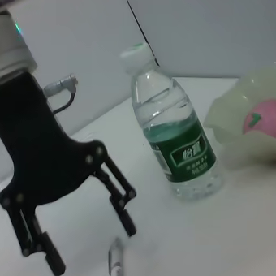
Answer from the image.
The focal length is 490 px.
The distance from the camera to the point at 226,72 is 84.2 cm.
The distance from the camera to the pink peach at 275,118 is 51.3 cm.
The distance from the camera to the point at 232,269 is 42.3 cm.
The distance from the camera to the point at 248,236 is 45.2 cm.
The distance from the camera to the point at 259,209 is 48.1 cm.
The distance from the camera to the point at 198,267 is 44.5 cm.
